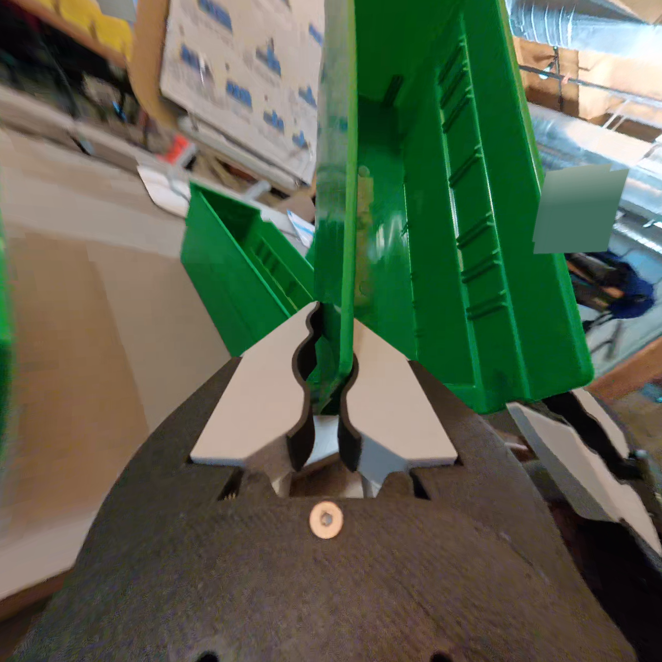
Euclidean the table seen at <89, 286>–the green bin seen at <448, 214>: 0.325 m
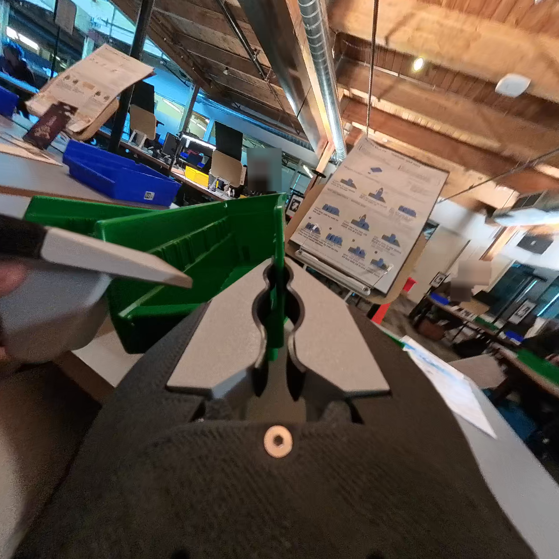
Euclidean the spot at <484, 310>–the long green bin seen at <187, 260>: 4.996 m
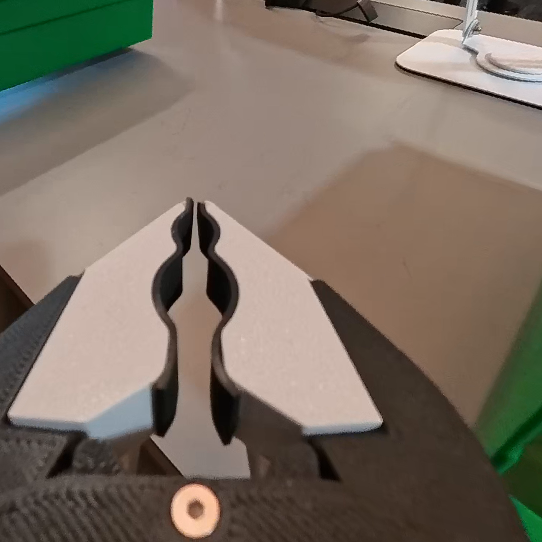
Euclidean the spot at <477, 168>–the spot at <321, 213>: 0.149 m
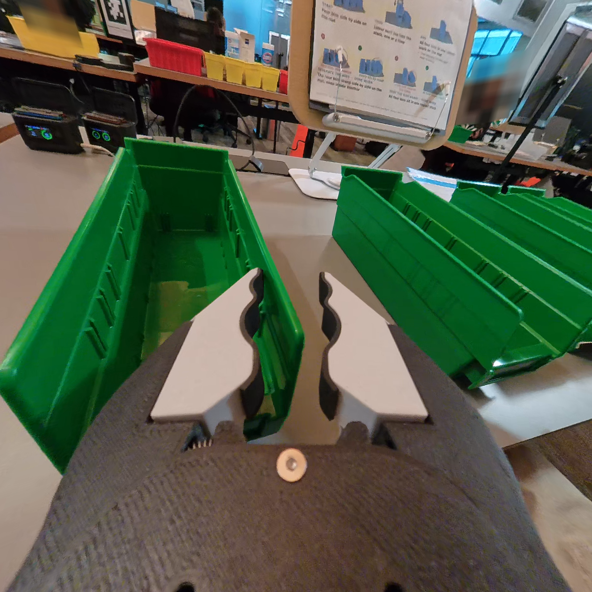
Euclidean the open green bin seen at <96, 288>–the paper stand seen at <378, 64>: 0.524 m
